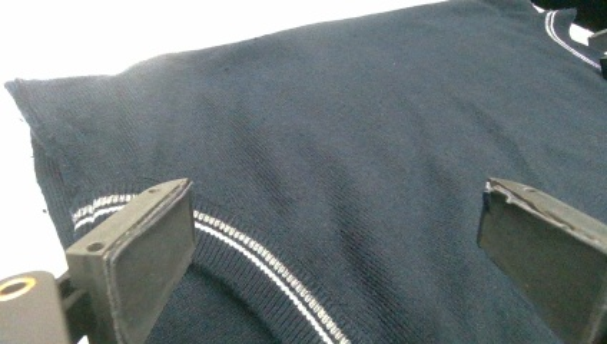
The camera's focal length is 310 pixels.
Estimate the camera's range to the fabric at [344, 108]. Answer in millimeters. Just the number. 230
which of the point at [445, 113] and the point at [352, 241] does the camera see from farther away point at [445, 113]
i need the depth for the point at [381, 211]
Answer in millimeters. Just the number. 184
Less than 50 millimeters from the camera: is that where the point at [570, 324] is? Yes or no? No.
Estimate depth: the point at [239, 192]. Answer in millimeters. Just the number. 181
